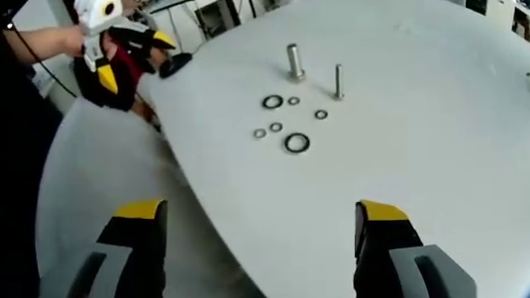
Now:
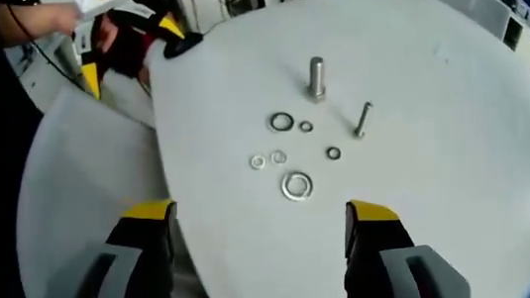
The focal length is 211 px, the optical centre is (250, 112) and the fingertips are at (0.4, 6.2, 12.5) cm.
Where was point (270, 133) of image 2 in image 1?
[264, 111]
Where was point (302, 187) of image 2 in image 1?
[300, 143]
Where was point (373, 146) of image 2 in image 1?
[353, 103]
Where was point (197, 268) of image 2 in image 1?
[222, 237]
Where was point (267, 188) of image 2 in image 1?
[271, 151]
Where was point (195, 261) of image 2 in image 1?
[219, 230]
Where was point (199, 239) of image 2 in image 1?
[216, 211]
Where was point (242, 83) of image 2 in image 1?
[233, 82]
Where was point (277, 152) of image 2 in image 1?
[274, 124]
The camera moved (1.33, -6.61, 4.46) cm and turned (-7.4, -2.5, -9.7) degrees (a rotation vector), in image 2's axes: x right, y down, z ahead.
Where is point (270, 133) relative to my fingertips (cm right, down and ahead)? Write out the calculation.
Same point in image 1: (264, 111)
Lens distortion: small
With the camera's turn undone = (264, 111) rotated by (7.4, 2.5, 9.7) degrees = (276, 87)
Disparity in y = 87 - 133 = -46 px
Pixels from centre = 87 - 112 = -25 px
Depth = (focal length * move down - pixels from centre * move ahead) / disparity = (211 * (-6.61) - (-25) * 4.46) / (-46) = (-1394.71 - (-111.5)) / (-46) = -1283.21 / (-46) = 27.9 cm
Right of the camera = (x - centre x) * depth / focal length = (270 - 250) * 27.9 / 211 = 2.6 cm
Down from the camera = (y - centre y) * depth / focal length = (133 - 112) * 27.9 / 211 = 2.8 cm
From the fingertips = (right, down, depth) - fingertips = (2.6, 2.8, 27.9) - (0.4, 6.2, 12.5) = (2.2, -3.4, 15.4) cm
Between the fingers? no
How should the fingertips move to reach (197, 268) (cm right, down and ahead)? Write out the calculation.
Same point in image 1: (222, 237)
Lens distortion: too large to triangulate
Estimated depth ~ 17.7 cm
Right of the camera ~ -5.7 cm
Down from the camera ~ 16.9 cm
From the fingertips = (right, down, depth) - fingertips = (-5.7, 16.9, 17.7) - (0.4, 6.2, 12.5) = (-6.1, 10.7, 5.2) cm
Between the fingers? no
